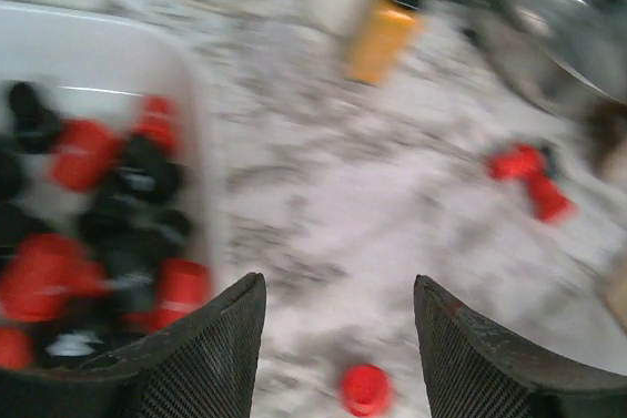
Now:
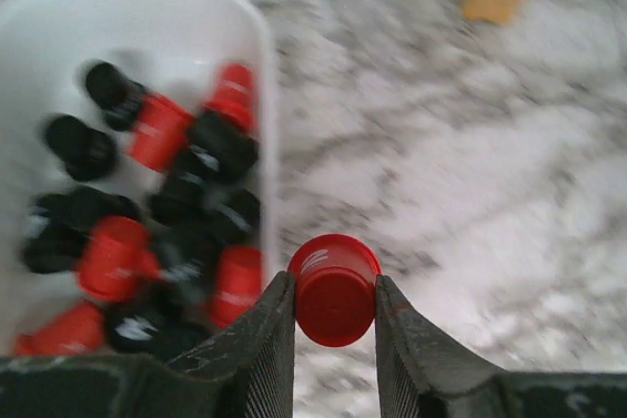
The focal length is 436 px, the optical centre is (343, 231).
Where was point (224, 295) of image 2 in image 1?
[169, 304]
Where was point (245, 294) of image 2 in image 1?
[192, 302]
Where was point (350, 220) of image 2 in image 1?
[267, 238]
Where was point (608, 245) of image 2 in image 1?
[464, 252]
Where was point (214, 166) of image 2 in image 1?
[148, 186]
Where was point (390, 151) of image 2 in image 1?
[298, 180]
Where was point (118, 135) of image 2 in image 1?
[32, 157]
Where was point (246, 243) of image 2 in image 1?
[179, 258]
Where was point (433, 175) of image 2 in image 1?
[334, 200]
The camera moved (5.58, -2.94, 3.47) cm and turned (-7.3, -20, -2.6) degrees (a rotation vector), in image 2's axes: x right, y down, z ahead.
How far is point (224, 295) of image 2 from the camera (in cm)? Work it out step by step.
Match in image 1: (169, 304)
Lens distortion: small
Corrected for the turn = (169, 304) rotated by (7.3, 20, 2.6) degrees = (329, 240)
Shift in x = 329 - 224 = 105 px
Pixels from centre = 329 - 343 = -14 px
Depth = (focal length × move right - pixels from centre × move ahead) / shift = (436 × 5.58 - (-14) × 3.47) / 105 = (2432.88 - (-48.58)) / 105 = 2481.46 / 105 = 23.6 cm
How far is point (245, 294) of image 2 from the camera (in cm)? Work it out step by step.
Match in image 1: (192, 302)
Lens distortion: small
Corrected for the turn = (192, 302) rotated by (7.3, 20, 2.6) degrees = (349, 240)
Shift in x = 349 - 245 = 104 px
Pixels from centre = 349 - 343 = 6 px
Depth = (focal length × move right - pixels from centre × move ahead) / shift = (436 × 5.58 - 6 × 3.47) / 104 = (2432.88 - 20.82) / 104 = 2412.06 / 104 = 23.2 cm
